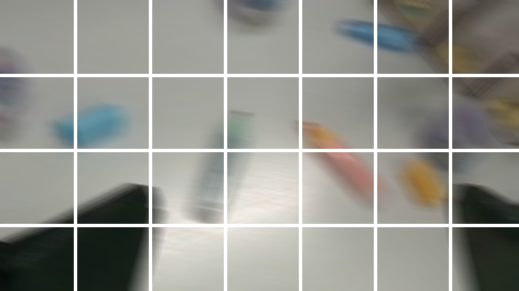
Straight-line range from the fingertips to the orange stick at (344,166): 30.9 centimetres.
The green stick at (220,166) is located 27.1 centimetres from the end effector's fingertips.
